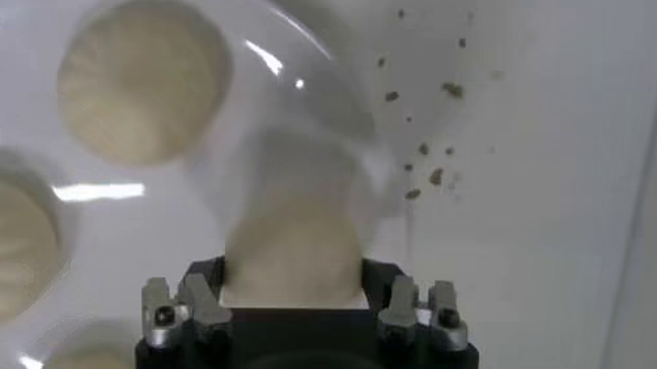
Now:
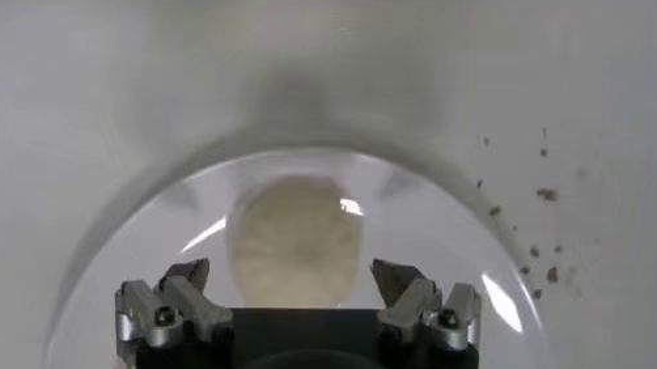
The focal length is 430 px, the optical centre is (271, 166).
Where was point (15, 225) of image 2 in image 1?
out of view
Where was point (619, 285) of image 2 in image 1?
[499, 200]
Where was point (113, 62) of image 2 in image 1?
out of view
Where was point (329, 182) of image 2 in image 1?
[207, 20]
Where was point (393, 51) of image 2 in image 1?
out of view
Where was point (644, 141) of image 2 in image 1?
[572, 56]
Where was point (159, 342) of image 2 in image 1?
on the gripper
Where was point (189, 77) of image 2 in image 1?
out of view
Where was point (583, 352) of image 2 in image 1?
[443, 257]
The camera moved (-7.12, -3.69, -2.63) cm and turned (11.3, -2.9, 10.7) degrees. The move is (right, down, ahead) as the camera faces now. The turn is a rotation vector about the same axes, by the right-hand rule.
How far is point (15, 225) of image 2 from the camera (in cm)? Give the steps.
In image 1: out of view, so can't triangulate
Depth ≈ 28.1 cm
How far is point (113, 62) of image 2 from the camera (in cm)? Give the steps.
In image 1: out of view, so can't triangulate
Depth ≈ 29.5 cm
